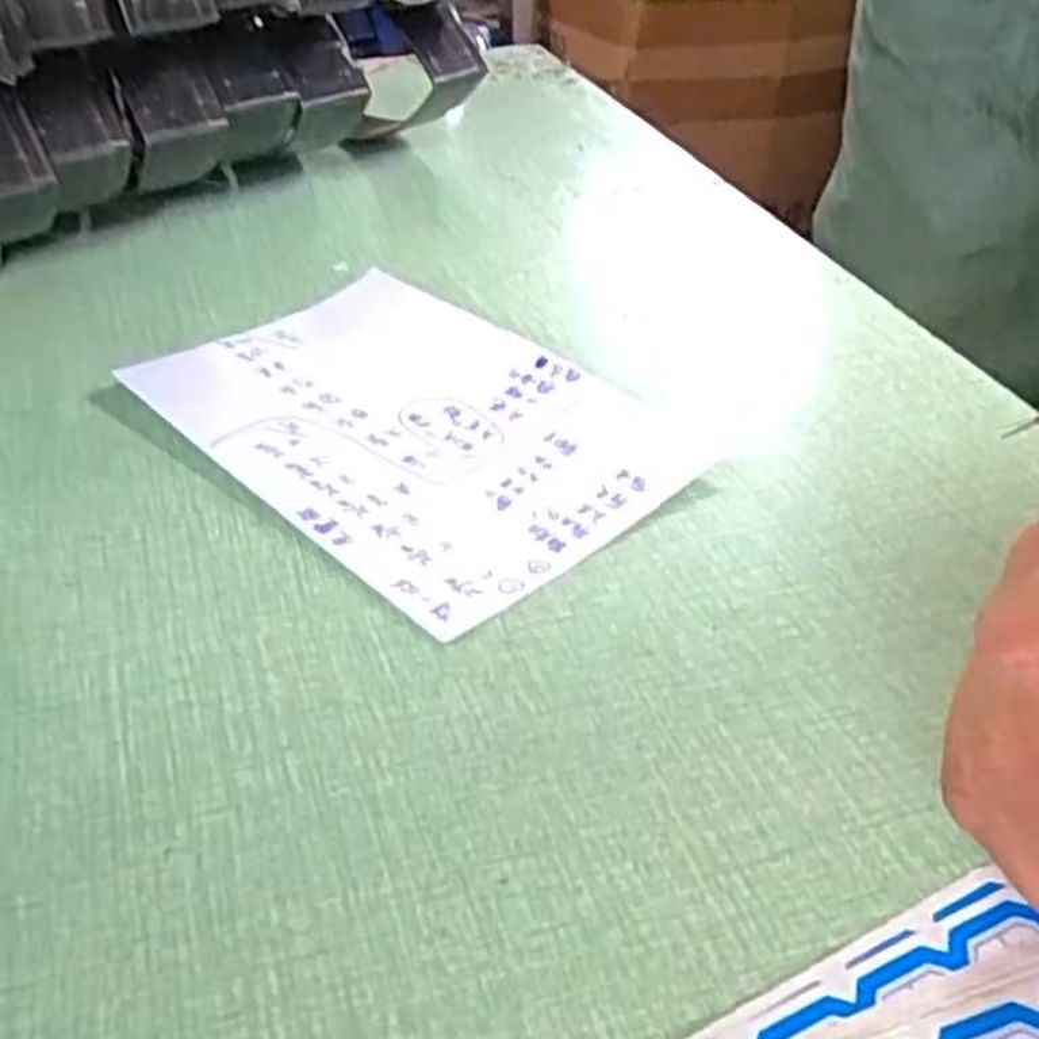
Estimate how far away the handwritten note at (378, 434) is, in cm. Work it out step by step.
Endpoints: (117, 373), (709, 461)
True span ≈ 17.2 cm
Span in pixels = √((709 - 117)² + (461 - 373)²) = 599 px
Focal length ≈ 1050 px
Distance from the camera = focal length · true span / span in pixels = 1050 · 17.2 / 599 = 30.2 cm
